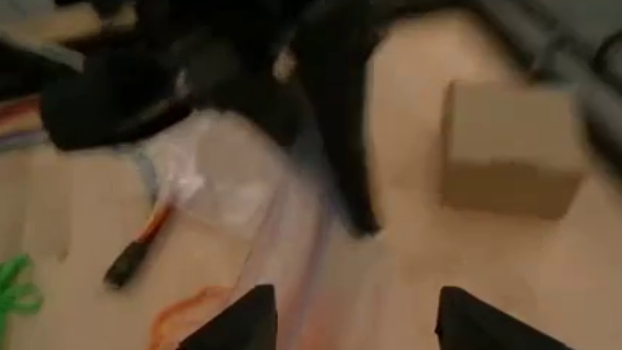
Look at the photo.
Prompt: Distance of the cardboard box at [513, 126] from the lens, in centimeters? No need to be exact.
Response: 39

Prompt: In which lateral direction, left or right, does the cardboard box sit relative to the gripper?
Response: right

